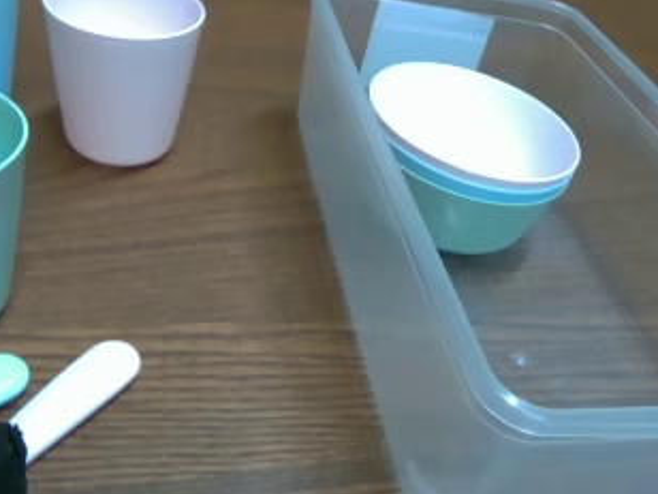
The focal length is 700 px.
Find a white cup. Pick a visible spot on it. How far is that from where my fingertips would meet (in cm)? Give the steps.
Where the fingertips would meet: pixel (363, 459), depth ≈ 9.5 cm
White cup: pixel (122, 18), depth ≈ 37.1 cm
Ahead = object depth − fingertip depth = 37.1 − 9.5 = 27.6 cm
Right of the fingertips ≈ -13.2 cm
Down from the fingertips ≈ -13.9 cm
Total distance = √(ahead² + right² + down²) = √(27.6² + (-13.2)² + (-13.9)²) = 33.6 cm
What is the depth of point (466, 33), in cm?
45.0
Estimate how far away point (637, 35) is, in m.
0.738
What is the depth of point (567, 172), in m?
0.346
